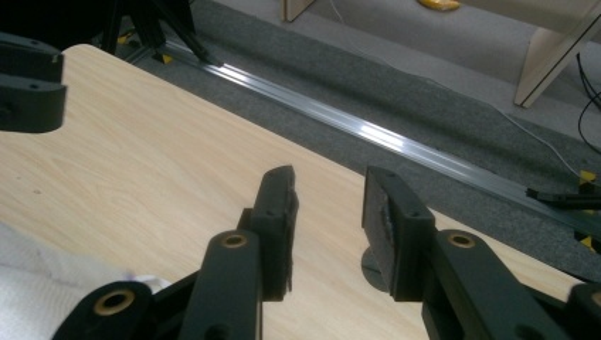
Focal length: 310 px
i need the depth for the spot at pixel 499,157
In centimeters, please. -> Estimated at 116.2 cm.
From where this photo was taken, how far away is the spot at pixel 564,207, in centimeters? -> That's 100.7 cm.
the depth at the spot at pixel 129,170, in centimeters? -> That's 35.4 cm.
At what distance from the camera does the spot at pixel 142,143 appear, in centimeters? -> The depth is 37.5 cm.
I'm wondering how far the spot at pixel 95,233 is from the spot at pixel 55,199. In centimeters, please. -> My estimate is 6.8 cm.
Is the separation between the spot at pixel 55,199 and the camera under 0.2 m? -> no
